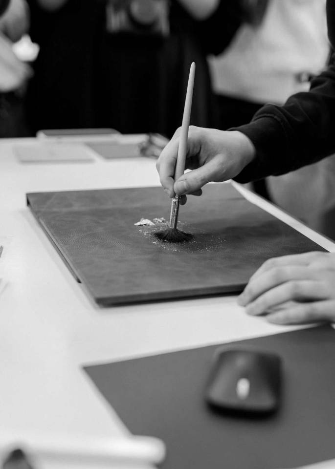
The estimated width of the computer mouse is 5.5cm.
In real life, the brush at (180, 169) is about 19.2cm long.
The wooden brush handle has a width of 0.7cm.
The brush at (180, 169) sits 102.4cm from the camera.
